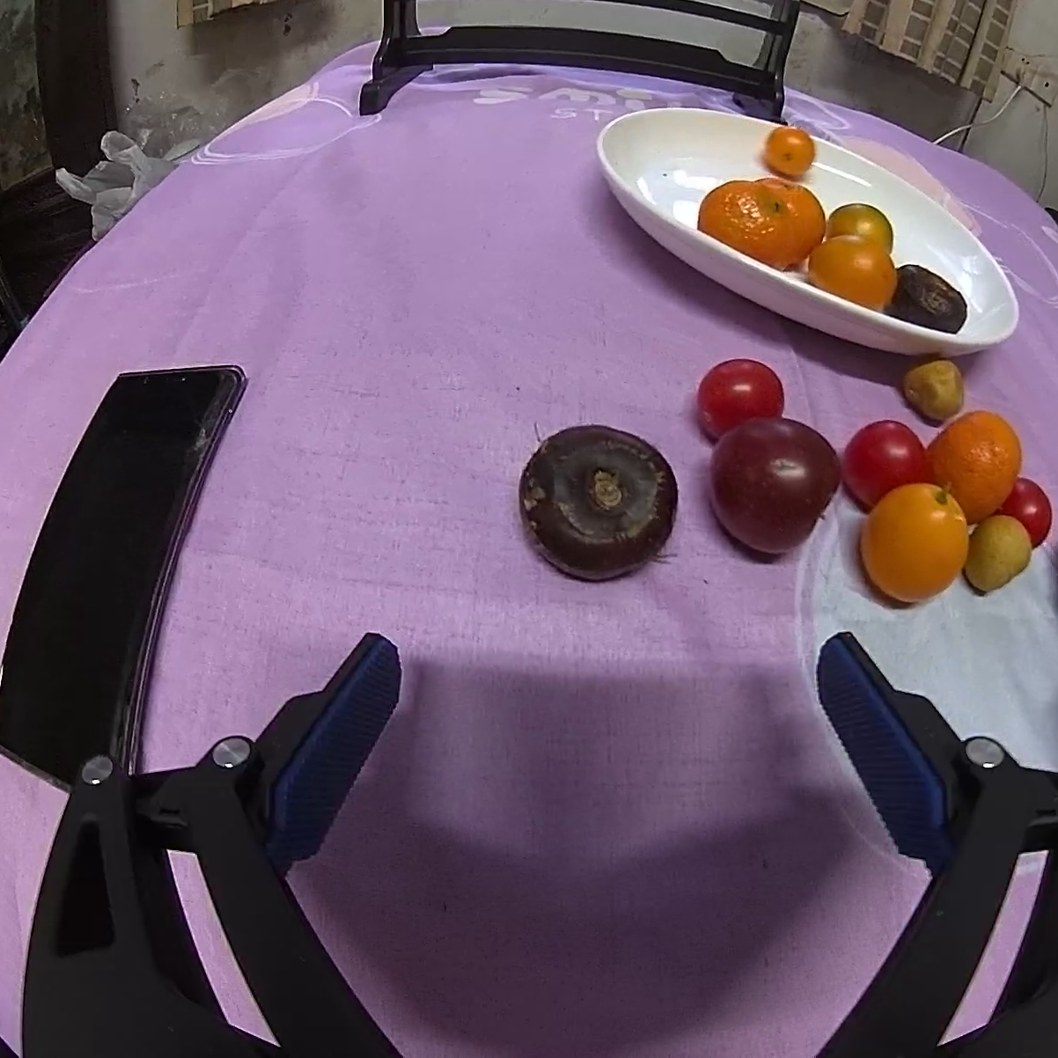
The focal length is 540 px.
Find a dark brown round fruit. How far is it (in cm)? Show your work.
Location: (598, 495)
Endpoints: (519, 503), (676, 503)
Size in the image = 676 - 519 = 157 px
True size ≈ 4.2 cm
Depth = focal length · true size / size in the image = 540 · 4.2 / 157 = 14.4 cm
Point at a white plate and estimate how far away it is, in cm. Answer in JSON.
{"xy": [661, 157], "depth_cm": 28.9}
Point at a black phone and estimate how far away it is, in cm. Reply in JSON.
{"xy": [148, 448], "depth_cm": 13.9}
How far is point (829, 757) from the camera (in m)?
0.128
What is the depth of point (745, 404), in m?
0.166
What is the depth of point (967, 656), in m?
0.149
